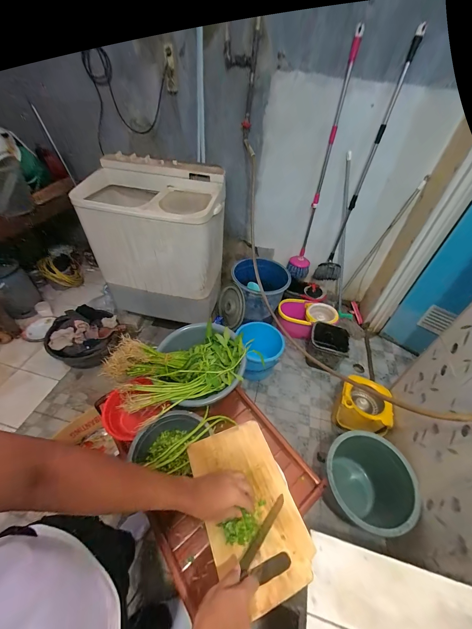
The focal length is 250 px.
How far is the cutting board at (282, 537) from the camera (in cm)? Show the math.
Edges: (209, 436), (283, 602)
Actual span ≈ 37.8 cm
Span in the image = √((283 - 209)² + (602 - 436)²) = 182 px
Depth = focal length × actual span / span in the image = 250 × 37.8 / 182 = 51.9 cm
